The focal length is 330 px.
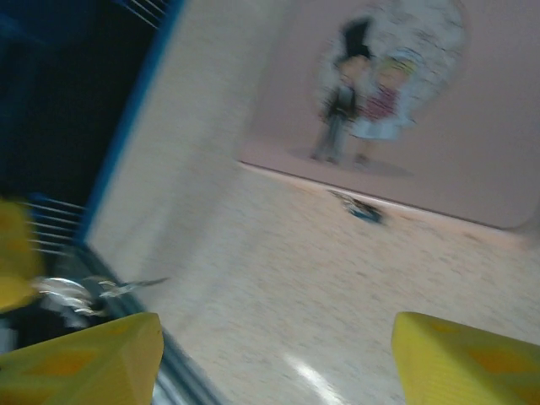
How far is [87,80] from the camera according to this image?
2.173ft

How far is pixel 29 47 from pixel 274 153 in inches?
22.72

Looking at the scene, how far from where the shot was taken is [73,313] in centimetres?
51.8

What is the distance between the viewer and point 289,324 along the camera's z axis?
13.22 inches

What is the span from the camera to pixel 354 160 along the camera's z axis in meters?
0.238

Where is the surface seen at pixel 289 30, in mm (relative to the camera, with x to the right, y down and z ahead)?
(18, -168, 314)

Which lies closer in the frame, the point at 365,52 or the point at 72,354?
the point at 72,354

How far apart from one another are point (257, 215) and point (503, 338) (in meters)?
0.334

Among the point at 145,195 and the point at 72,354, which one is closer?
the point at 72,354

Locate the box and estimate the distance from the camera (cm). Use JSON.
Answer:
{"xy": [472, 127], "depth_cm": 19.4}

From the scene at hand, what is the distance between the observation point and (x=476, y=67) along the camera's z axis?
0.201 metres

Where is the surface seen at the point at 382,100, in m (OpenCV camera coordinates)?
(0.080, -0.075, 0.235)

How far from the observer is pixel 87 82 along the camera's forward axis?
663 millimetres

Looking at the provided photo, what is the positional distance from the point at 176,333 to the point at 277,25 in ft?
1.463

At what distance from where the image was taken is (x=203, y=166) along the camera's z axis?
49.0cm

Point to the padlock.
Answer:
(363, 209)

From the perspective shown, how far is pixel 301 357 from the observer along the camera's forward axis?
0.319 meters

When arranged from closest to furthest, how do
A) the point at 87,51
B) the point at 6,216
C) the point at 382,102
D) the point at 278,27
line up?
1. the point at 6,216
2. the point at 382,102
3. the point at 278,27
4. the point at 87,51

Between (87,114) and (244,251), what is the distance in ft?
1.679
